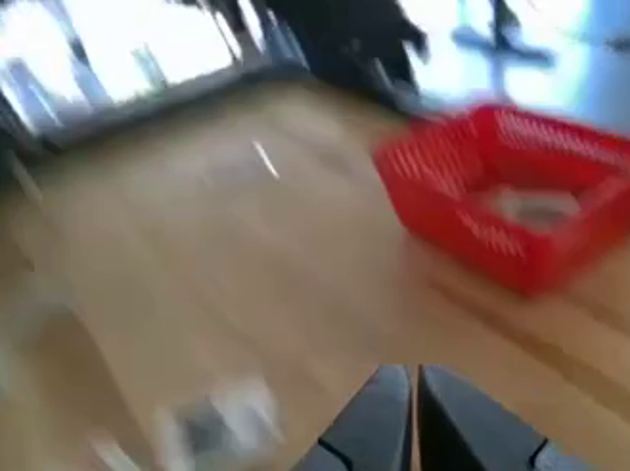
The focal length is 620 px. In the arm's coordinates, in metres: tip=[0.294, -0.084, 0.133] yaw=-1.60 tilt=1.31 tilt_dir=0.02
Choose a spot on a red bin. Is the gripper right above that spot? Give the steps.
Red bin: at (495, 146)
Spot straight below the gripper: below the image
Gap right in the image ≈ 0.068 m
Gap up in the image ≈ 0.343 m
Image right, in the arm's axes = (cos(yaw), sin(yaw)) = (cos(-1.60), sin(-1.60)) = (-0.029, -1.000)
Image up, in the arm's axes = (-sin(yaw), cos(yaw)) = (1.000, -0.029)
Move = gap right · image right + gap up · image up = 0.068 · (-0.029, -1.000) + 0.343 · (1.000, -0.029) = (0.341, -0.078) m
Goal = tip + move = (0.294, -0.084) + (0.341, -0.078) = (0.635, -0.162) m
Length of the move = √(0.341² + (-0.078)²) = 0.350 m
Lined up (within 0.02 m)? 0.350 ≥ 0.02, so no
